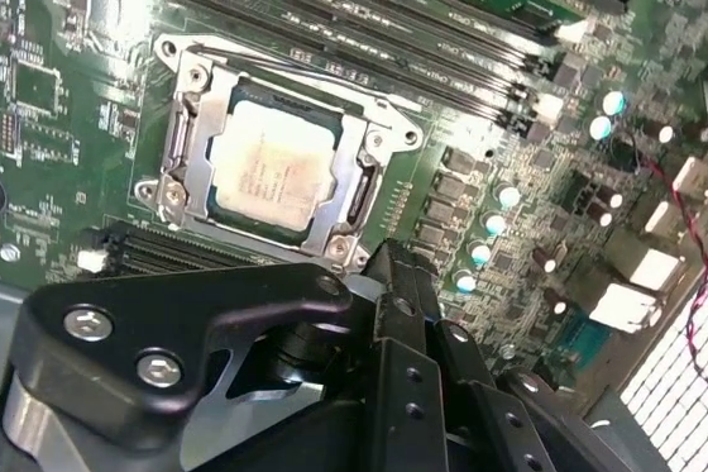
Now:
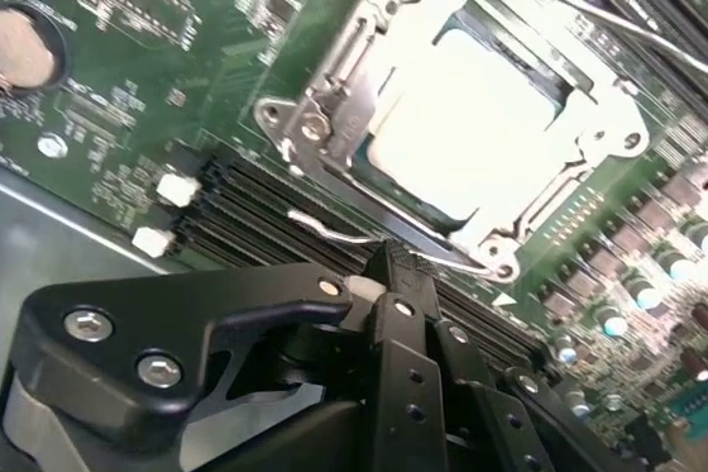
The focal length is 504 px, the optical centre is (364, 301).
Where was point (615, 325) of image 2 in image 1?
[466, 283]
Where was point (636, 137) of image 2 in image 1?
[413, 134]
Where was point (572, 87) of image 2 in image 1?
[341, 114]
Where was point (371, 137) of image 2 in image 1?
[215, 188]
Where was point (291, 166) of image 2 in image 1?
[170, 224]
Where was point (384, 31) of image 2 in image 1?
[196, 114]
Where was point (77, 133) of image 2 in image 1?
[24, 240]
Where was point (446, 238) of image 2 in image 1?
[301, 247]
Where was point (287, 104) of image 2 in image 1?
[154, 182]
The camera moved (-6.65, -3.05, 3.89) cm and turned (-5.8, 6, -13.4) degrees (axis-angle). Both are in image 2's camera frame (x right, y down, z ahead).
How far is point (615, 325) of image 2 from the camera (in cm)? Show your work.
Match in image 1: (466, 283)
Lens distortion: small
Corrected for the turn = (466, 283) rotated by (5.8, -6, 13.4) degrees = (420, 251)
Parallax in x = 420 − 615 = -195 px
Pixels from centre = 420 − 364 = 56 px
Depth = (focal length × move right − pixels from centre × move ahead) ÷ parallax = (504 × (-6.65) − 56 × 3.89) ÷ (-195) = (-3351.6 − 217.84) ÷ (-195) = -3569.44 ÷ (-195) = 18.3 cm
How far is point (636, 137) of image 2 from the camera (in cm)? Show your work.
Match in image 1: (413, 134)
Lens distortion: small
Corrected for the turn = (413, 134) rotated by (5.8, -6, 13.4) degrees = (406, 88)
Parallax in x = 406 − 636 = -230 px
Pixels from centre = 406 − 364 = 42 px
Depth = (focal length × move right − pixels from centre × move ahead) ÷ parallax = (504 × (-6.65) − 42 × 3.89) ÷ (-230) = (-3351.6 − 163.38) ÷ (-230) = -3514.98 ÷ (-230) = 15.3 cm
